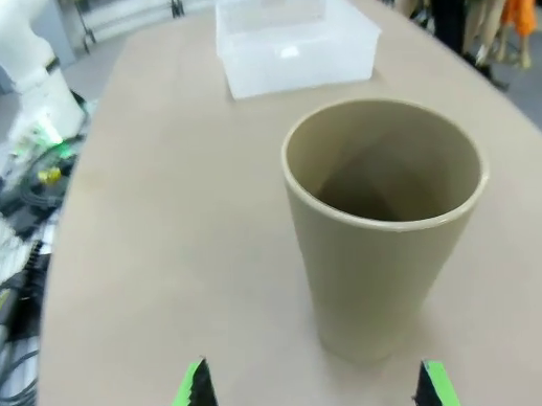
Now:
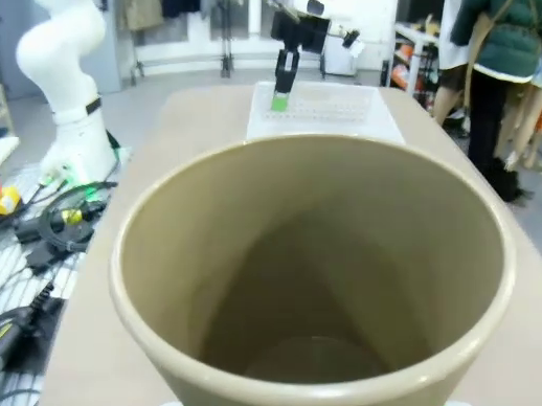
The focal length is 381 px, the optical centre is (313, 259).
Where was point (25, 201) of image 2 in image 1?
[1, 177]
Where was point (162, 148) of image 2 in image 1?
[126, 83]
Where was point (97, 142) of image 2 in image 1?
[63, 100]
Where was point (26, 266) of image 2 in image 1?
[13, 234]
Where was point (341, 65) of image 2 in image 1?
out of view
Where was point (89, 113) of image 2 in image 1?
[50, 73]
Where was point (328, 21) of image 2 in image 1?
out of view
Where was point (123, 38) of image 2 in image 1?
[68, 10]
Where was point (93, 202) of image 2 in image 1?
[69, 157]
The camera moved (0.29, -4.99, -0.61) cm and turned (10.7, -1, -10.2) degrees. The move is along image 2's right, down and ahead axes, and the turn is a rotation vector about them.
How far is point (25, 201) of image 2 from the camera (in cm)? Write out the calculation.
In image 1: (1, 177)
Lens distortion: too large to triangulate
Depth ≈ 65.2 cm
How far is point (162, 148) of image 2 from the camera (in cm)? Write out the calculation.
In image 1: (126, 83)
Lens distortion: too large to triangulate
Depth ≈ 60.8 cm
